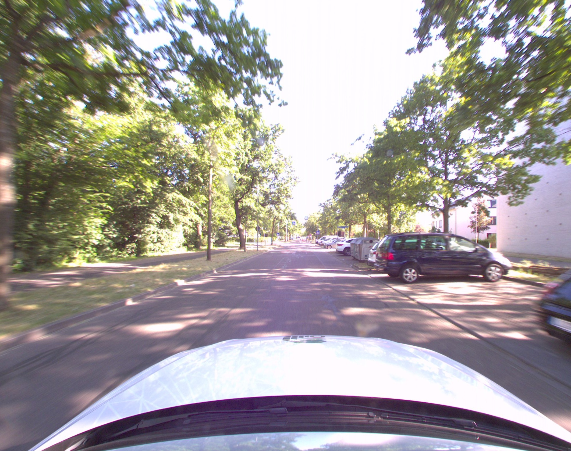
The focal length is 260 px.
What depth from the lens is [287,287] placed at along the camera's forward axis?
318 inches

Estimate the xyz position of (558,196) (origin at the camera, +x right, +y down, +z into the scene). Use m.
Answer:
(21.11, -2.24, 19.00)

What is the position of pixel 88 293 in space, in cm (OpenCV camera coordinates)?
(-545, 187, 754)

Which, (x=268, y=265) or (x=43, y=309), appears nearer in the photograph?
(x=43, y=309)

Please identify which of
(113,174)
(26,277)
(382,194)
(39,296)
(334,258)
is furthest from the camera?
(334,258)

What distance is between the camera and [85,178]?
11.4 metres

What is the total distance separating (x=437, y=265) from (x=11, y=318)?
10916 mm

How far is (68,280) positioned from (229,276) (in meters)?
5.55

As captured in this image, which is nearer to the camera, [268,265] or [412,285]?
[412,285]

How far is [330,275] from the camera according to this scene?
10559 mm

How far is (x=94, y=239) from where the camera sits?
20015 mm

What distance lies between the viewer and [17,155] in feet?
19.4

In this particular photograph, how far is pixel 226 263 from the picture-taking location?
54.9ft

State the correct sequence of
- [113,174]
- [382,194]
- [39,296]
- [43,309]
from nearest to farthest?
[43,309], [39,296], [113,174], [382,194]

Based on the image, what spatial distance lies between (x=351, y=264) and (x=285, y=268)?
14.7 feet

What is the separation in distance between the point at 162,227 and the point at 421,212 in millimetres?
27103

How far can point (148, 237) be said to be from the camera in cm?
2187

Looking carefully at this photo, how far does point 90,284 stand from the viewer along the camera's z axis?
9.02 meters

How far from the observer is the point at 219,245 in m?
42.6

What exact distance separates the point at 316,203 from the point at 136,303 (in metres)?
48.7

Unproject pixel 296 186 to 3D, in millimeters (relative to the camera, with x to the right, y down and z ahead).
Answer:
(1724, -5357, 37294)

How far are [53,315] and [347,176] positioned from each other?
12.9 m

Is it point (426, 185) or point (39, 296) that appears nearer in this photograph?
point (39, 296)
